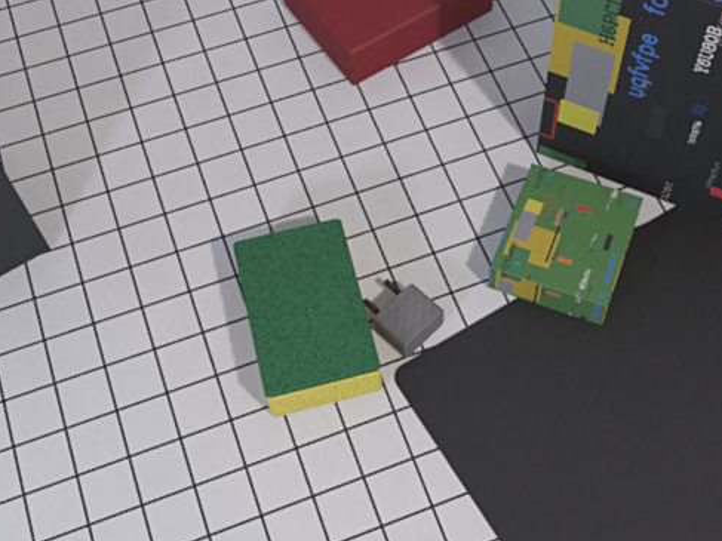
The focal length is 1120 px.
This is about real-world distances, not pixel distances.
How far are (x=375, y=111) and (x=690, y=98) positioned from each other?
0.235 meters

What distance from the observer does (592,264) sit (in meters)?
0.696

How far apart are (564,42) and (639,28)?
0.176 ft

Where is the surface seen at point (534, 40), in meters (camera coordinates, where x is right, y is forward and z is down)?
(0.128, 0.819, -0.170)

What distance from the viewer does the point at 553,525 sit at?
0.649 metres

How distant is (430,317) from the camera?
69.3cm

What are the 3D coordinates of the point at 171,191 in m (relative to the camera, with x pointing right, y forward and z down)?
(-0.129, 0.772, -0.054)

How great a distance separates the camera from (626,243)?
0.702 metres

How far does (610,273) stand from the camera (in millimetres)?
692

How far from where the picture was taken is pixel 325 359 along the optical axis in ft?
2.185

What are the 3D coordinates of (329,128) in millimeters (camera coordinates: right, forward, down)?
(-22, 791, -100)

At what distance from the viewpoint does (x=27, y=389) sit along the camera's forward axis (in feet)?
2.326

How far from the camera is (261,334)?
676 millimetres

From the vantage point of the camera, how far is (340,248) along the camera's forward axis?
0.701 meters
